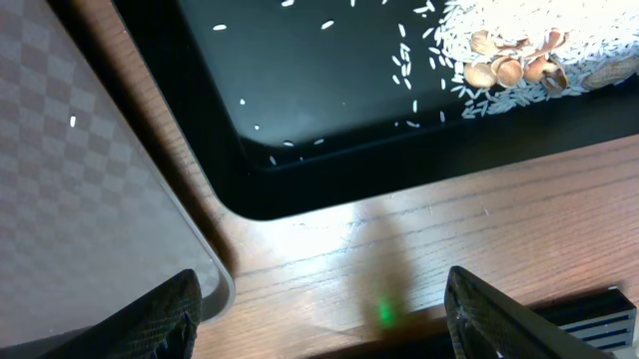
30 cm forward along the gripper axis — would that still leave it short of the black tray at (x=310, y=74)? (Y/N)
N
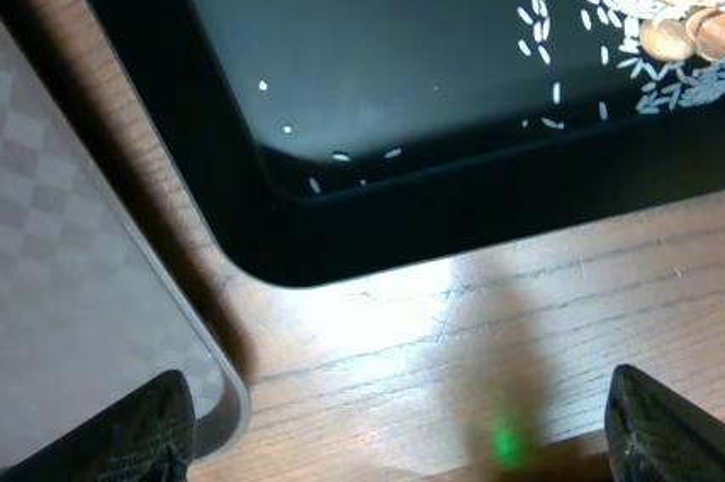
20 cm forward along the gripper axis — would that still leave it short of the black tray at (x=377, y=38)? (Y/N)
N
